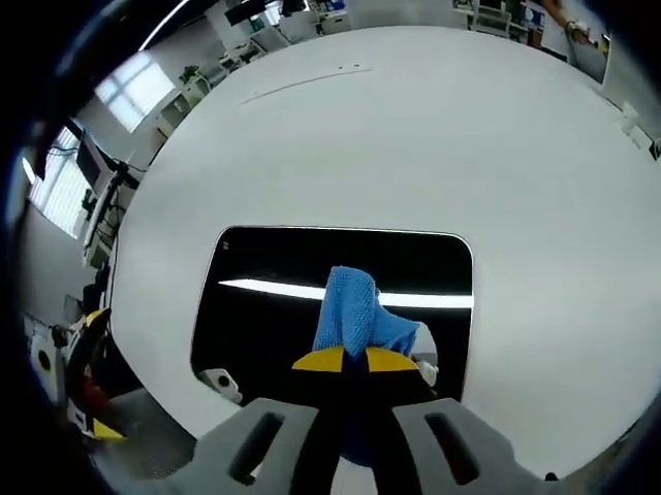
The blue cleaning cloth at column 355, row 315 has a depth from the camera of 4 inches.
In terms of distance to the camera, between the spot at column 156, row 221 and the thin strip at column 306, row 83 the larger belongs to the thin strip at column 306, row 83.
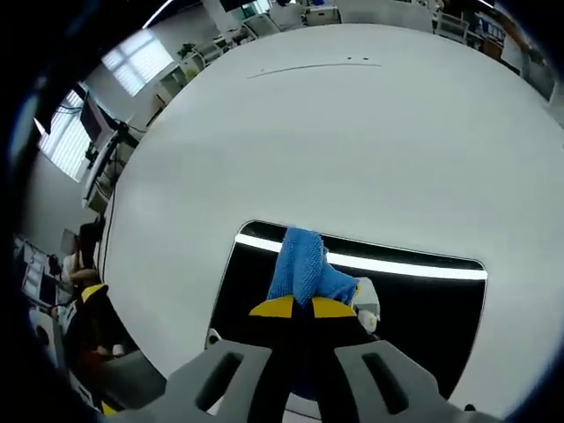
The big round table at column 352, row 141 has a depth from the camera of 7 inches.
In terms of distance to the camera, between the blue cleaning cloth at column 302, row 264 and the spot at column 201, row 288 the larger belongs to the spot at column 201, row 288.
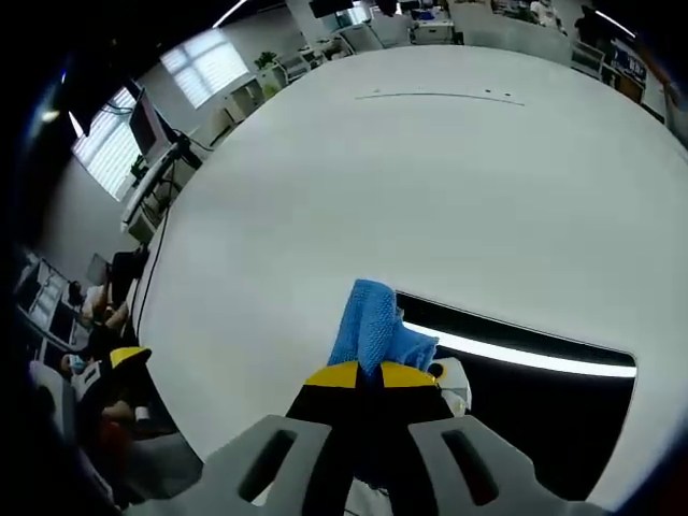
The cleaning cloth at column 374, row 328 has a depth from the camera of 4 inches.
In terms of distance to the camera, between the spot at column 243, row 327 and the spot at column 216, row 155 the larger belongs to the spot at column 216, row 155.
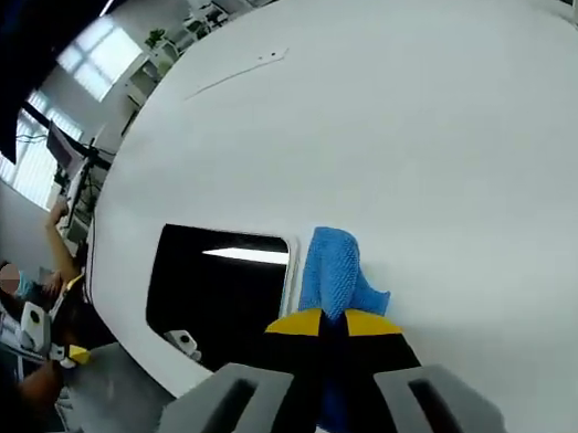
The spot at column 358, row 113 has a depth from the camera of 9 inches.
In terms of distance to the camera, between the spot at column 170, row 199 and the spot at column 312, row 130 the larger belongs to the spot at column 170, row 199.
